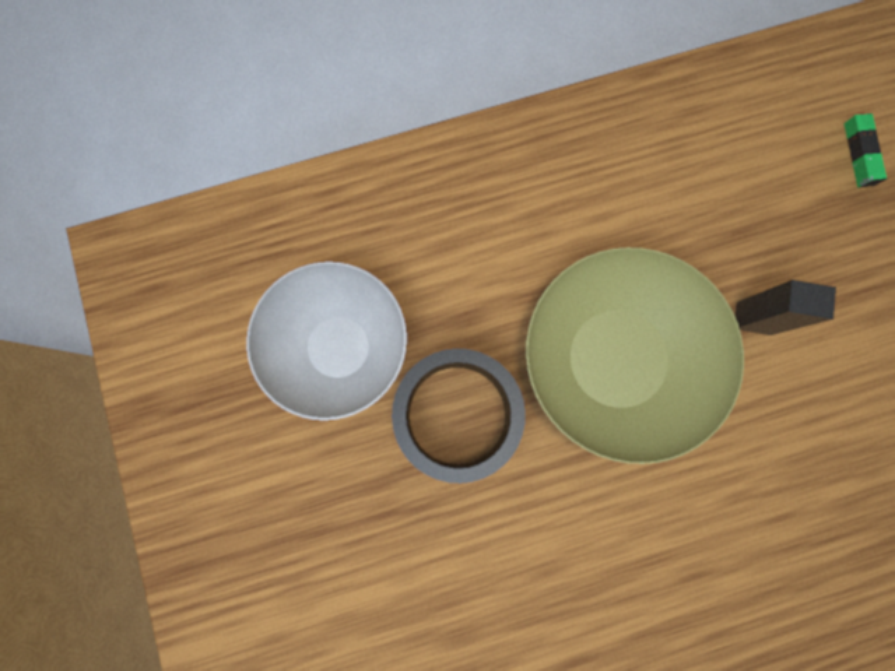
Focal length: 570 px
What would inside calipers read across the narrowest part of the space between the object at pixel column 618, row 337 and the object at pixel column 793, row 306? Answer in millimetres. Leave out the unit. 18
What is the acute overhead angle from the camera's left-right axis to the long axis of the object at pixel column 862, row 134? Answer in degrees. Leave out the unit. 84
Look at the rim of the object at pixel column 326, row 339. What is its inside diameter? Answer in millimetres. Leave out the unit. 114
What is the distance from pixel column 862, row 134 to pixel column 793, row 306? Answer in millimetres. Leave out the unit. 202
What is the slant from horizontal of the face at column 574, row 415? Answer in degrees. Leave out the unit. 42
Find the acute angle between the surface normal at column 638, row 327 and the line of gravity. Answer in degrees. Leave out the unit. 0
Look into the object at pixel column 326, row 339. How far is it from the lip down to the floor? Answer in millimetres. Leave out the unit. 45
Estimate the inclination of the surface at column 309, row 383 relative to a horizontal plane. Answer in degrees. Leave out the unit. 45
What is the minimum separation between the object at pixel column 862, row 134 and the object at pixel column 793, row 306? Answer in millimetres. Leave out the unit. 131
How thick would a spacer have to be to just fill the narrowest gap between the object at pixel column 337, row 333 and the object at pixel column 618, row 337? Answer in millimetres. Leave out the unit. 89
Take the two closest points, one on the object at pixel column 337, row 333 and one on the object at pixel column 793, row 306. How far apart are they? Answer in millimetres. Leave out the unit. 264
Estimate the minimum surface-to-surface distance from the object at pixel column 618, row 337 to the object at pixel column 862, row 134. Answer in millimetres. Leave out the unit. 177
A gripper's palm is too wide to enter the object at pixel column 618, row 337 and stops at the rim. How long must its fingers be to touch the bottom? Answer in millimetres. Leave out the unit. 39
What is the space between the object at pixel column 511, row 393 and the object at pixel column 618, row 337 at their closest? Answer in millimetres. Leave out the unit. 10
